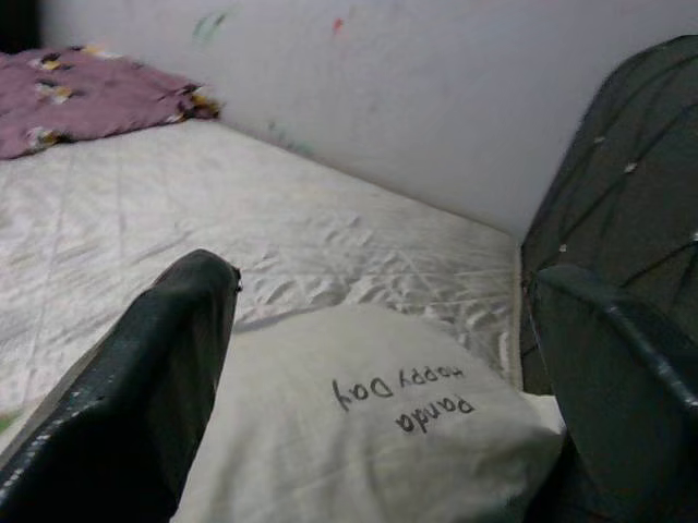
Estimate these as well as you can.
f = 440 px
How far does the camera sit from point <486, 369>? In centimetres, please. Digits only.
49
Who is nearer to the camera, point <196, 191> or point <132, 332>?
point <132, 332>
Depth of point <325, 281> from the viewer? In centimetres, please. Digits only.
83
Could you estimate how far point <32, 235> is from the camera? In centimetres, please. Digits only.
73
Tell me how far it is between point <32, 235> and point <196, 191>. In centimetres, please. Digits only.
35
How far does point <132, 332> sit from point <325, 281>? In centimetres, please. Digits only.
76
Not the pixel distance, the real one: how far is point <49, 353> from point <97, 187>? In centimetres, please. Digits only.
47
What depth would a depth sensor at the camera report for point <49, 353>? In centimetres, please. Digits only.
54
